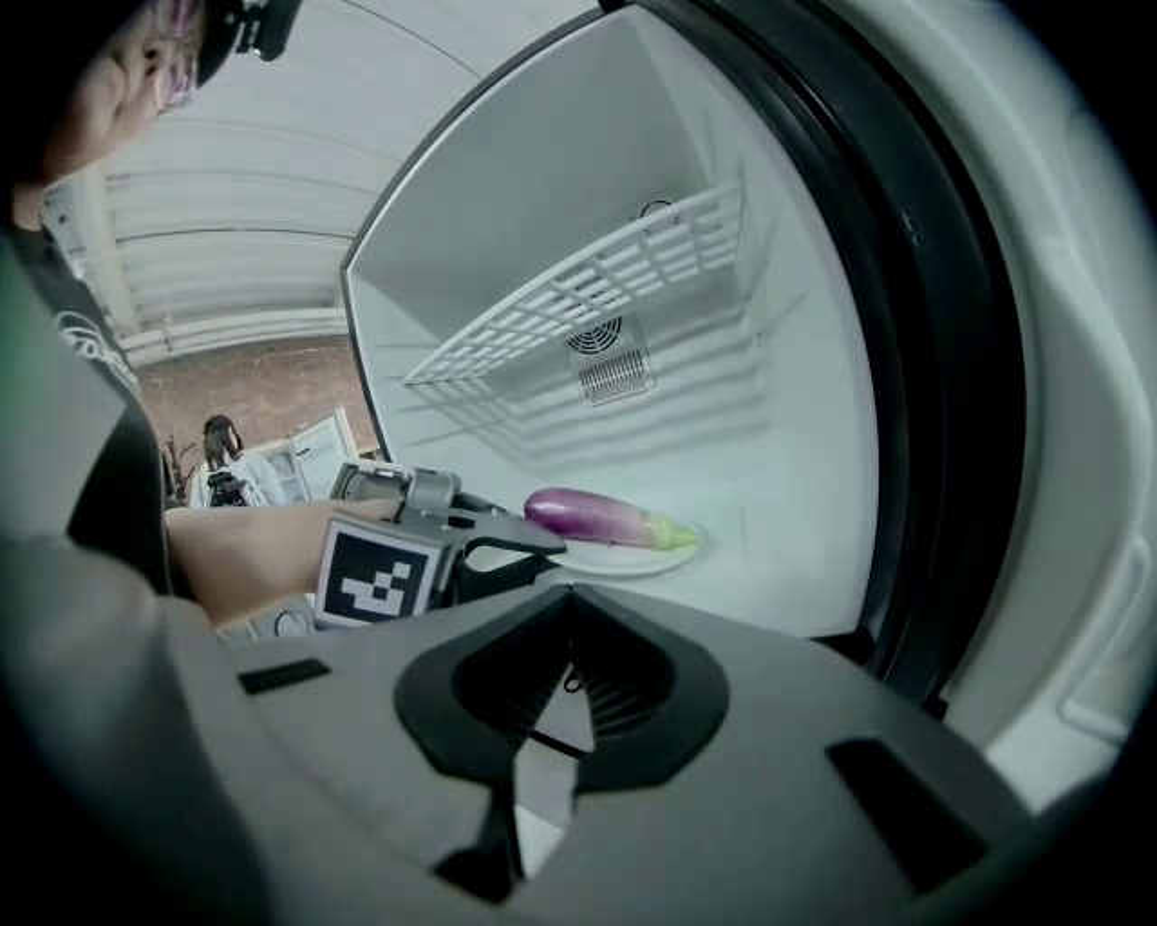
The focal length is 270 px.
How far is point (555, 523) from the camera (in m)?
0.260
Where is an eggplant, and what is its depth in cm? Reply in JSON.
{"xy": [595, 514], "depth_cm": 24.6}
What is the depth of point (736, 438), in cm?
29.4
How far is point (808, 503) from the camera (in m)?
0.176
